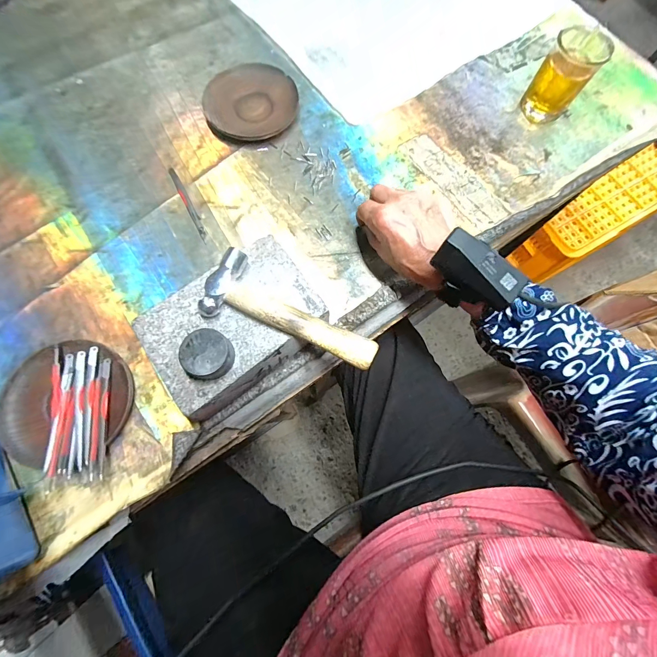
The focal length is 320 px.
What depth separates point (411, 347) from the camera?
0.411 metres

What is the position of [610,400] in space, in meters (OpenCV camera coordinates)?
(0.215, 0.055, 0.246)

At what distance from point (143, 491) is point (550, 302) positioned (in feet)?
1.265

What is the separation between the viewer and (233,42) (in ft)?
1.475

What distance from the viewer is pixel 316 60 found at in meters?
0.436

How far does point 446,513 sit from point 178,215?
41.6 cm

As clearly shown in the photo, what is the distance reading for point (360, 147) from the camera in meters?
0.405

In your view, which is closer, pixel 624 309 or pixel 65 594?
pixel 65 594

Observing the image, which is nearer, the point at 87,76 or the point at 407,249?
the point at 407,249

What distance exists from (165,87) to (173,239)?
0.225 meters

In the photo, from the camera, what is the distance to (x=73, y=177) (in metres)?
0.380

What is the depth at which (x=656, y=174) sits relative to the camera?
794 millimetres

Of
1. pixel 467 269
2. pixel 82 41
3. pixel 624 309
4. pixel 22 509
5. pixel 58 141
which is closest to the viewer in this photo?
pixel 467 269

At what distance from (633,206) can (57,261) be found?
3.659ft

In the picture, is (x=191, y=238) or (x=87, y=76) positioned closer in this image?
(x=191, y=238)

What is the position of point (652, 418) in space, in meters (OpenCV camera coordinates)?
(0.232, 0.065, 0.232)

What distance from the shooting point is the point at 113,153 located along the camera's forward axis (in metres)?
0.395

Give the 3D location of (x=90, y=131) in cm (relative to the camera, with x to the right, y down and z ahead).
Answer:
(-29.7, -24.6, 40.3)

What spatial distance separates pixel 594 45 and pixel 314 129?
331 mm

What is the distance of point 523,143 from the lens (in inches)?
16.37

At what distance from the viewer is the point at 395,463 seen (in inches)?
14.47

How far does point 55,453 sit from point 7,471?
55 millimetres

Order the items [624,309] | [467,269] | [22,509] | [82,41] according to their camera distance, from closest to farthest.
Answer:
[467,269], [22,509], [82,41], [624,309]
